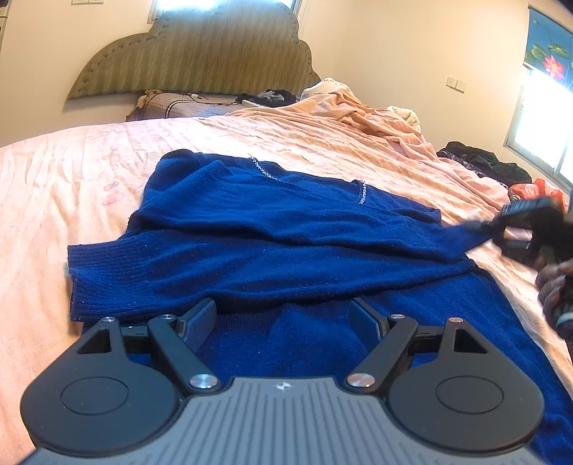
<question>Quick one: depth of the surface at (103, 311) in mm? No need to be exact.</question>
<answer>111mm</answer>
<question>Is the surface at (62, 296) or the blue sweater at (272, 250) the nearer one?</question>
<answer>the surface at (62, 296)</answer>
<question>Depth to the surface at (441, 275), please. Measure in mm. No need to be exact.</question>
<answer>240mm</answer>
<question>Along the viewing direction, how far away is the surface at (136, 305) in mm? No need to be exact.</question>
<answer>123mm</answer>
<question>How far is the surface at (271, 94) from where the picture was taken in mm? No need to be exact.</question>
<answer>1266mm</answer>
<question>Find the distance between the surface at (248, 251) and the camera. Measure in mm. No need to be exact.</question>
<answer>196mm</answer>
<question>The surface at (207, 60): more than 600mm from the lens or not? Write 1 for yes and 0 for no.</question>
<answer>1</answer>
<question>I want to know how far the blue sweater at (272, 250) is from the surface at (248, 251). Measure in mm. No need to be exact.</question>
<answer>20mm</answer>
